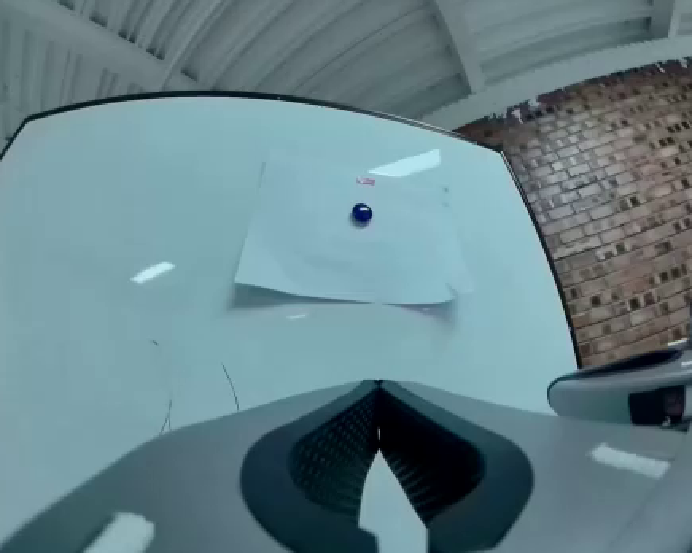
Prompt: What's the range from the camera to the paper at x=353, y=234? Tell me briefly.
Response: Looks like 12.2 in.

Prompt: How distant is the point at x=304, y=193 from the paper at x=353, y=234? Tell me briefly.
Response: Estimated: 3.5 in.

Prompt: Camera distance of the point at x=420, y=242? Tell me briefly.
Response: It's roughly 13.0 in from the lens.

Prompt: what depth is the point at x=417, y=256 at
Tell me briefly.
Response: About 12.6 in from the camera.

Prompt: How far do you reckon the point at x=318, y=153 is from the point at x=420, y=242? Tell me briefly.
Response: roughly 8.2 in

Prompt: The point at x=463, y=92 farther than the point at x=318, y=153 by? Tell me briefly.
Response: Roughly 36.8 in farther from the camera.

